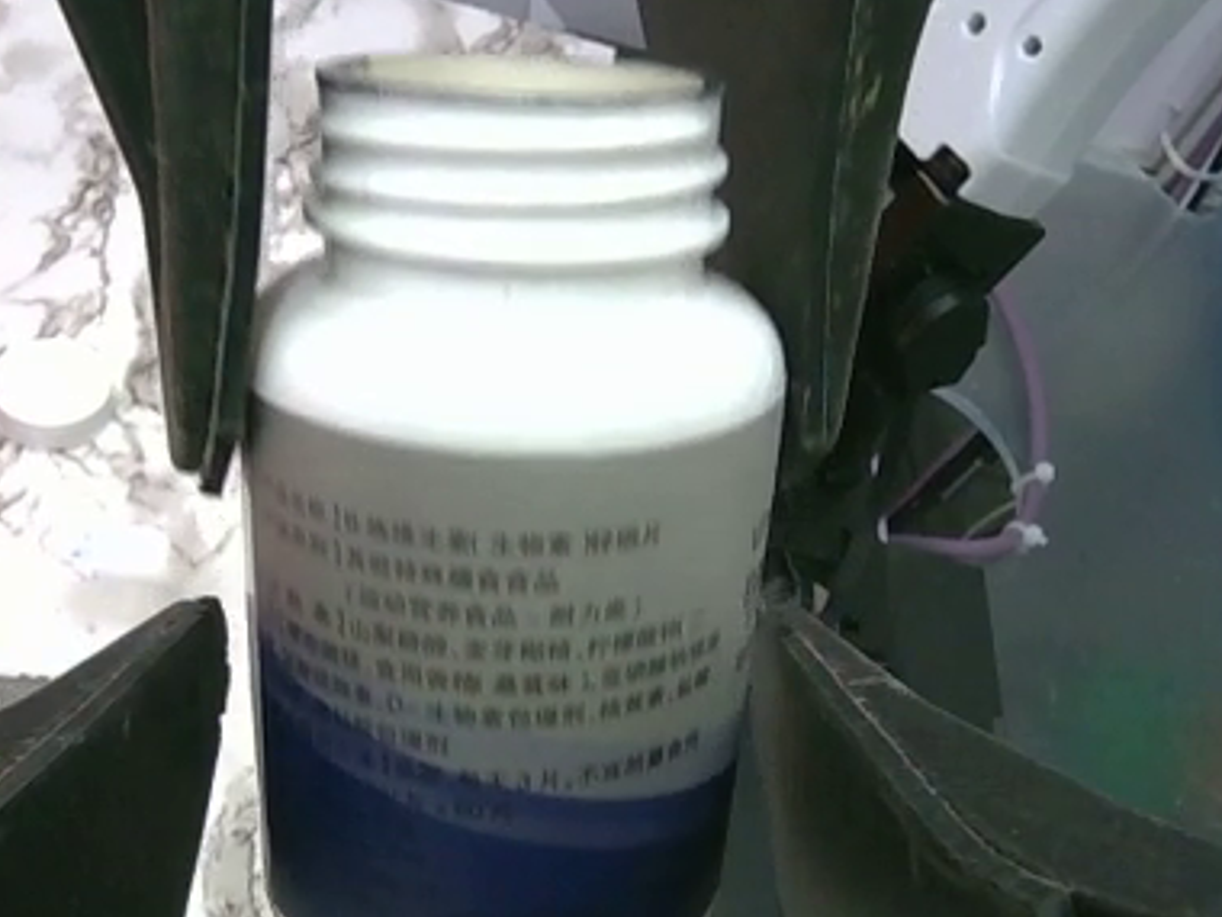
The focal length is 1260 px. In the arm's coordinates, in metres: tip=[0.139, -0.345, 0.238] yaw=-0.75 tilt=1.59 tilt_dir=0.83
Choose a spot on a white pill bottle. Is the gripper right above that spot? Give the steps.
White pill bottle: at (512, 442)
Where the gripper would land: (485, 640)
Offset right in the image ≈ -0.010 m (measured in the arm's xy plane; from this camera angle, the point appears right of the landing spot)
Offset up in the image ≈ -0.022 m (measured in the arm's xy plane; from this camera angle, the point appears above the landing spot)
Image right, in the arm's axes = (cos(yaw), sin(yaw)) = (cos(-0.75), sin(-0.75)) = (0.732, -0.682)
Image up, in the arm's axes = (-sin(yaw), cos(yaw)) = (0.682, 0.732)
Move = offset right × image right + offset up × image up = -0.010 × (0.732, -0.682) + (-0.022) × (0.682, 0.732) = (-0.022, -0.009) m
Target = tip + move = (0.139, -0.345) + (-0.022, -0.009) = (0.117, -0.354) m
Length of the move = √((-0.022)² + (-0.009)²) = 0.024 m
Lined up (within 0.02 m)? 0.024 ≥ 0.02, so no
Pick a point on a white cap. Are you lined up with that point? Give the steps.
White cap: at (49, 387)
Where the gripper would land: (485, 640)
Offset right in the image ≈ -0.113 m
Offset up in the image ≈ 0.213 m
Image right, in the arm's axes = (cos(yaw), sin(yaw)) = (cos(-0.75), sin(-0.75)) = (0.732, -0.682)
Image up, in the arm's axes = (-sin(yaw), cos(yaw)) = (0.682, 0.732)
Move = offset right × image right + offset up × image up = -0.113 × (0.732, -0.682) + 0.213 × (0.682, 0.732) = (0.063, 0.233) m
Target = tip + move = (0.139, -0.345) + (0.063, 0.233) = (0.202, -0.112) m
Length of the move = √(0.063² + 0.233²) = 0.241 m
Lined up (within 0.02 m)? 0.241 ≥ 0.02, so no
